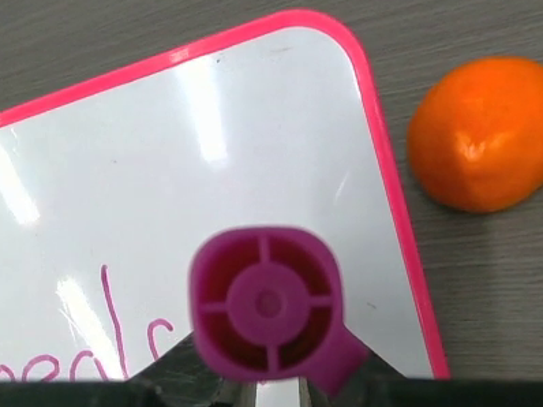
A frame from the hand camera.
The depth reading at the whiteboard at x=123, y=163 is 8.0 inches.
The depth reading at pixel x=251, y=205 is 7.7 inches.
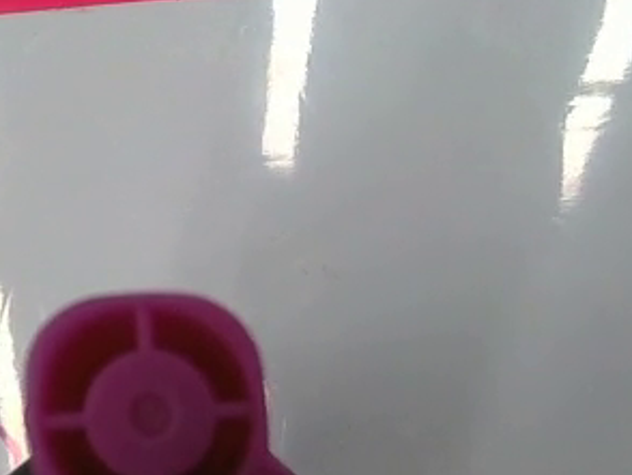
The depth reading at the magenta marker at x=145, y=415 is 2.4 inches.
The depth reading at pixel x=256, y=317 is 7.5 inches.
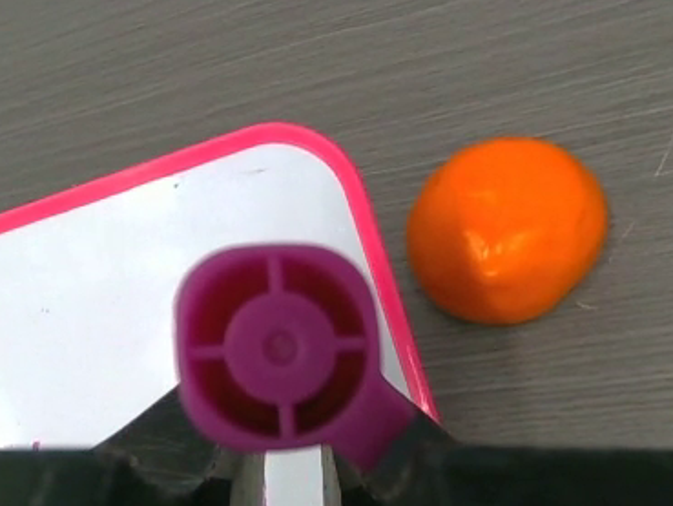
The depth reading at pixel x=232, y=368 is 2.5 inches.
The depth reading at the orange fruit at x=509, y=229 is 11.0 inches.
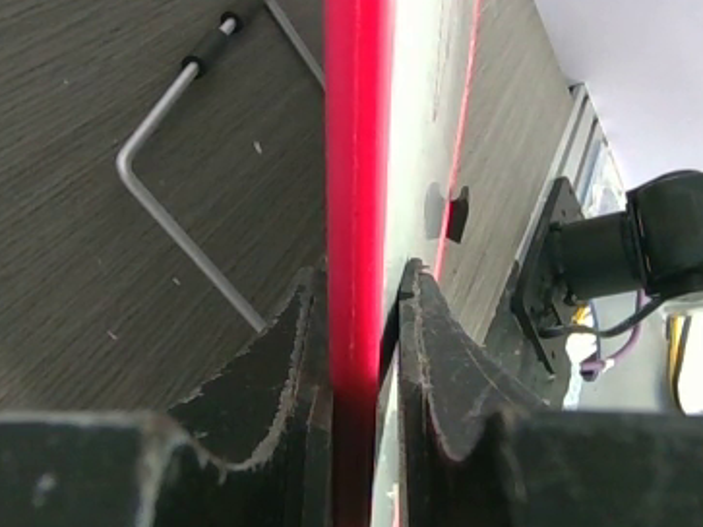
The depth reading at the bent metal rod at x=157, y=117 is 11.0 inches.
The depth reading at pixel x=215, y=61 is 12.4 inches.
